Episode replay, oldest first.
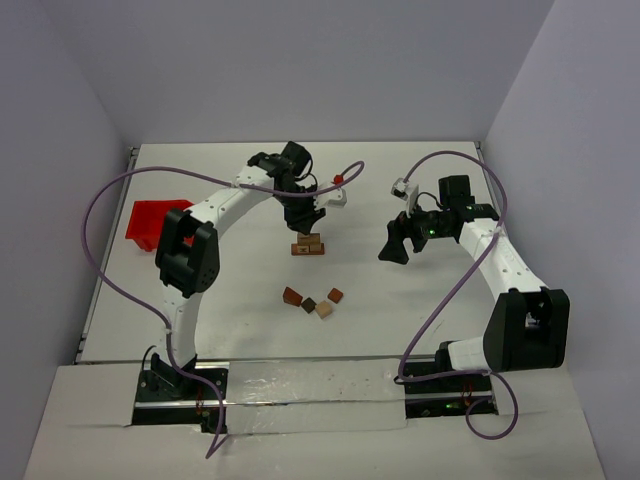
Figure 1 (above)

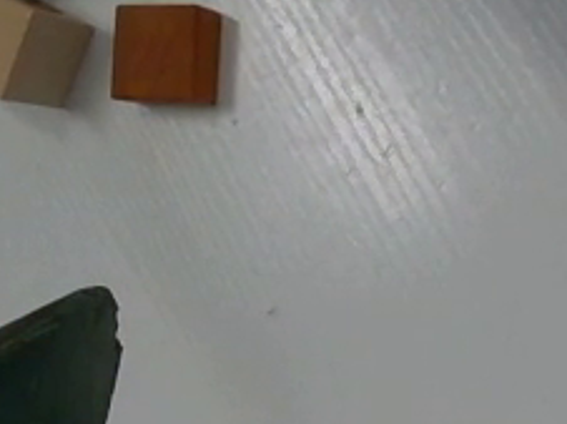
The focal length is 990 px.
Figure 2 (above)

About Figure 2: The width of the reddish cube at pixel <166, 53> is 3.3 centimetres.
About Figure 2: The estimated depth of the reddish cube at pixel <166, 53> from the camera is 29.9 centimetres.
